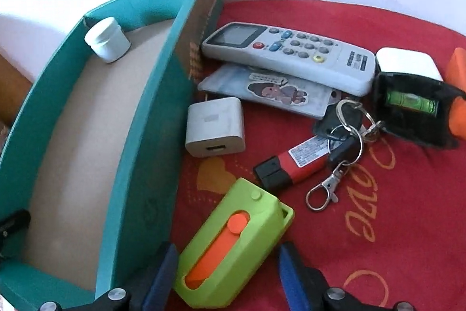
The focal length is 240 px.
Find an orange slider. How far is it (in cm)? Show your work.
Position in the image: (217, 255)
Endpoints: (189, 288), (246, 211)
Size in the image = sqrt((246 - 189)^2 + (288 - 211)^2) = 96 px
Real size ≈ 4.6 cm
Depth = focal length * real size / size in the image = 240 * 4.6 / 96 = 11.5 cm
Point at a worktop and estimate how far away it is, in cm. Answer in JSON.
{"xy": [407, 275], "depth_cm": 10.0}
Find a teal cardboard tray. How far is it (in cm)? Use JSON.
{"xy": [134, 165], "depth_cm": 10.2}
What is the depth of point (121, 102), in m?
0.20
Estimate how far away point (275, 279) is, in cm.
12.1
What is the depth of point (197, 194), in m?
0.15
